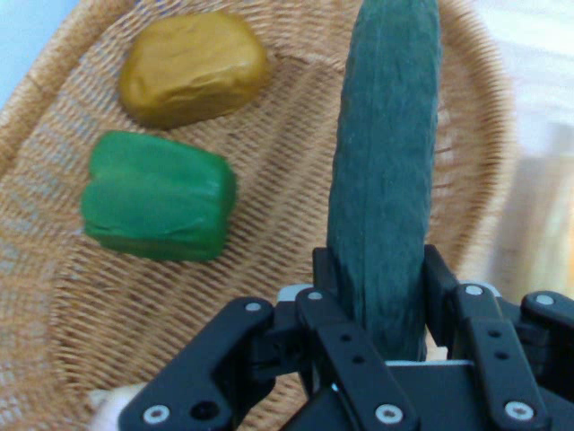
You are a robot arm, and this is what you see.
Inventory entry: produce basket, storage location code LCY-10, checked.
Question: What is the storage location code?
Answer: The storage location code is LCY-10.

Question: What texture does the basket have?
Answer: The basket has a woven, wicker-like texture.

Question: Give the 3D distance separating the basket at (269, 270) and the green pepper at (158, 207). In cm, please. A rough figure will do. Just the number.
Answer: 8

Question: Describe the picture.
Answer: A black robotic gripper holds a long dark green cucumber over a woven basket containing a green pepper and a brownish-yellow lump that looks like a potato.

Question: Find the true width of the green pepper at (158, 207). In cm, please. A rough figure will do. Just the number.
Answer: 8

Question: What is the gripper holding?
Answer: A dark green cucumber

